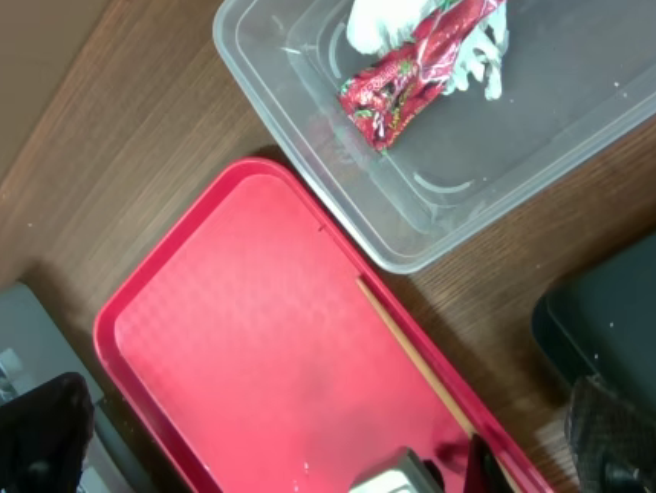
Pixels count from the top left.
How far are the pincers' tips from the red tray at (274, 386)? 36.4 cm
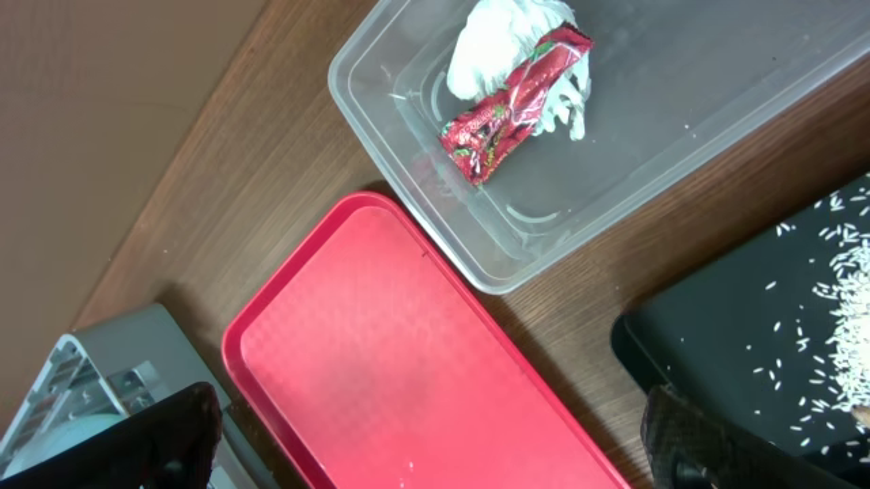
How far are the pincers' tips from the red tray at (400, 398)? 35.6 cm
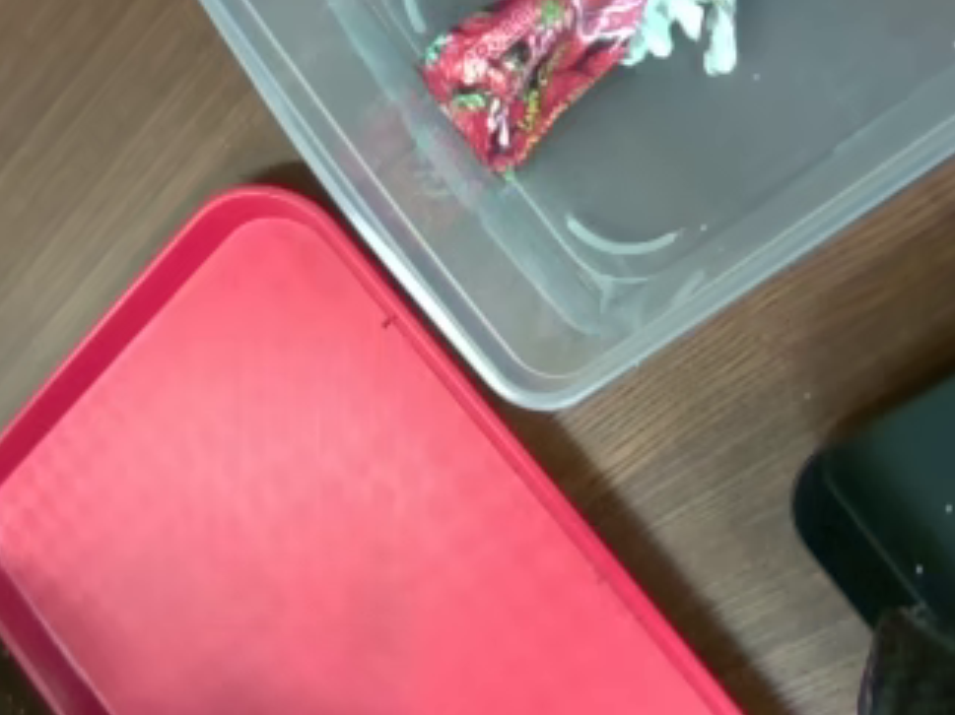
How far are the pincers' tips from the red tray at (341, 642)? 35.6 cm
